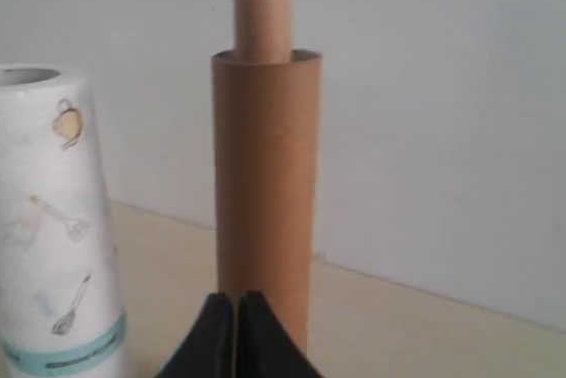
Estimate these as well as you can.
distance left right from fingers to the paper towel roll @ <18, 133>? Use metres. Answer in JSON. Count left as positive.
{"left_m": 0.11}
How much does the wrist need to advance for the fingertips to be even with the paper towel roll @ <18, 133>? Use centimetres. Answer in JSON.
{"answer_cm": 15}
